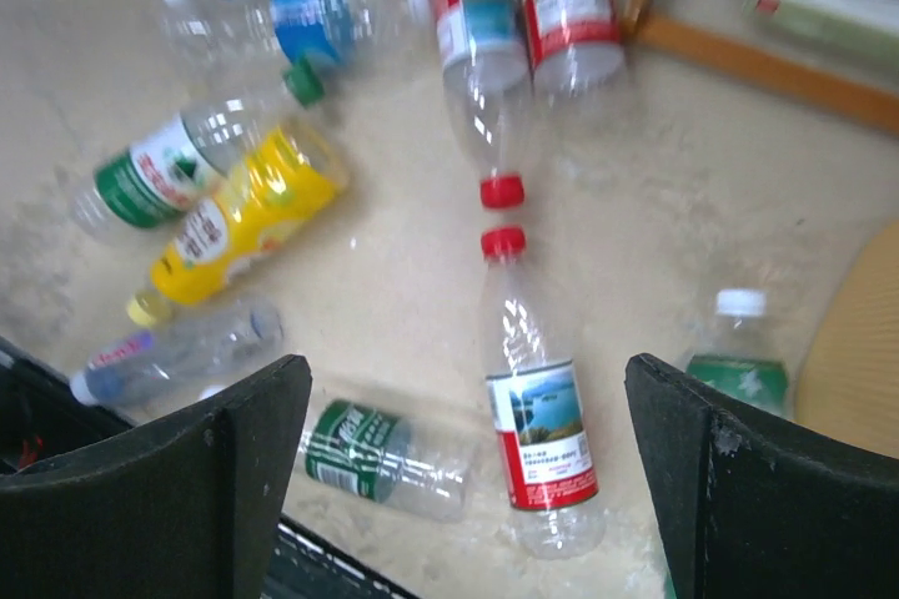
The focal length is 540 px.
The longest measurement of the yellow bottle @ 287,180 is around 9 in.
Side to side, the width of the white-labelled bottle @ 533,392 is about 2 in.
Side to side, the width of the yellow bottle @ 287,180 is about 2 in.
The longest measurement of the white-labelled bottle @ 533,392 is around 9 in.
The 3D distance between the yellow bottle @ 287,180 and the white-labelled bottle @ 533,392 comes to 9 in.
